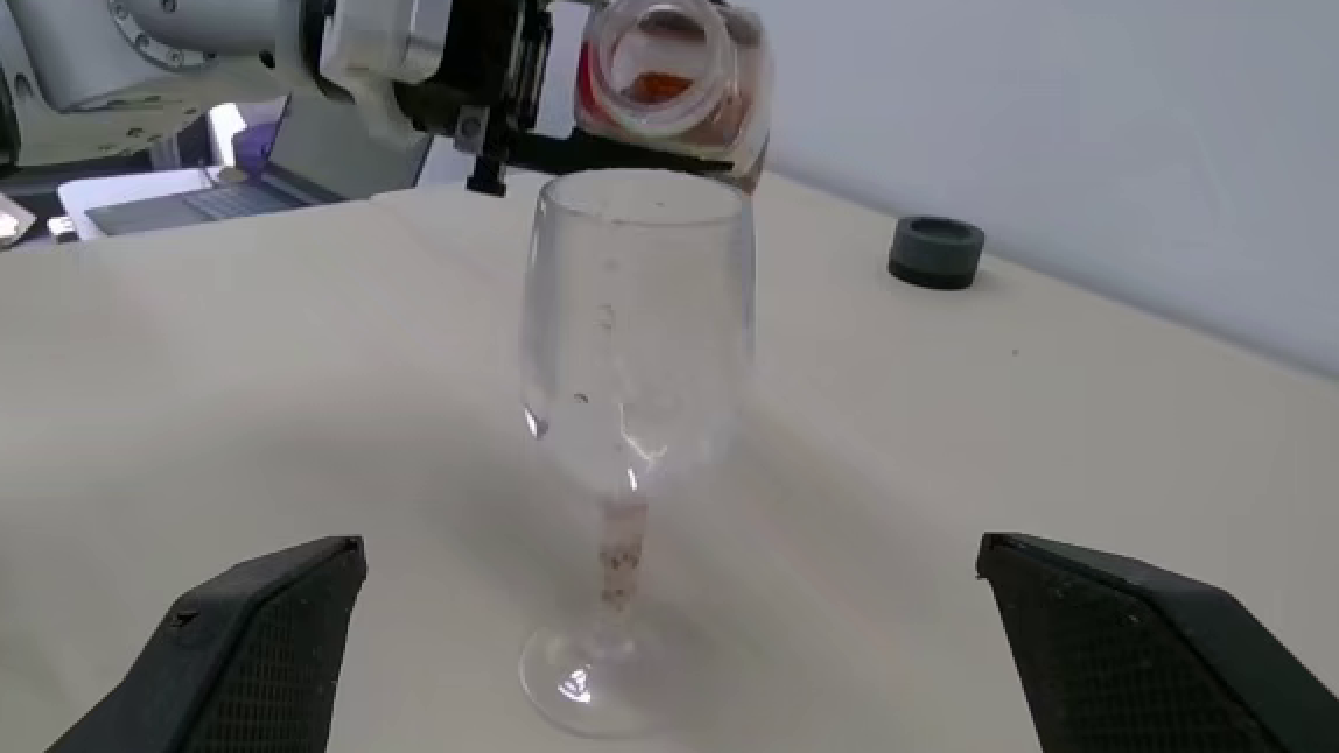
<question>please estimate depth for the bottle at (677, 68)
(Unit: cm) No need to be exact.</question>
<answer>Approx. 27cm.</answer>
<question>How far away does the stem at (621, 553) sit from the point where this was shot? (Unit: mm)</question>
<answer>Approx. 289mm.</answer>
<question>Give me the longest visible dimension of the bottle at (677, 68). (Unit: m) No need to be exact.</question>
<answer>Approx. 0.06m.</answer>
